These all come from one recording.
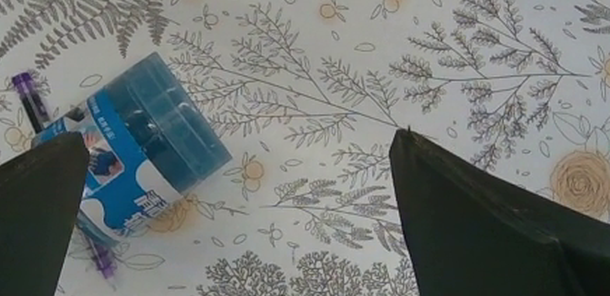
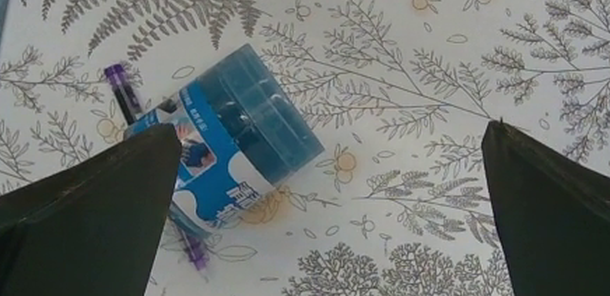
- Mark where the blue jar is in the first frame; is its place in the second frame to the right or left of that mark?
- Right.
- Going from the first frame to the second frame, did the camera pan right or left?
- Left.
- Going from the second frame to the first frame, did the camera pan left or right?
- Right.
